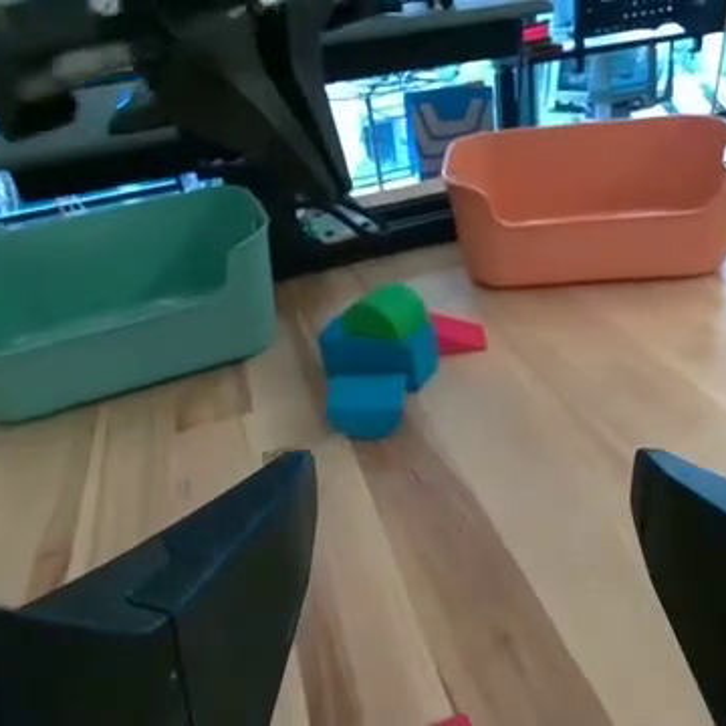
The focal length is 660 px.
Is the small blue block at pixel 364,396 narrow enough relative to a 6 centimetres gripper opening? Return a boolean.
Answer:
True
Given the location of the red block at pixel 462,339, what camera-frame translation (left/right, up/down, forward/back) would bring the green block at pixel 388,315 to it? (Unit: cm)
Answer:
4.2 centimetres right, 1.1 centimetres down and 4.9 centimetres forward
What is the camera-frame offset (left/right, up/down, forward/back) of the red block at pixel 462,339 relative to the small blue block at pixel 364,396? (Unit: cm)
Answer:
5.3 centimetres right, 3.1 centimetres up and 6.3 centimetres forward
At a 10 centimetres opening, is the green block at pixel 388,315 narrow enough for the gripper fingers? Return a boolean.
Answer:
True
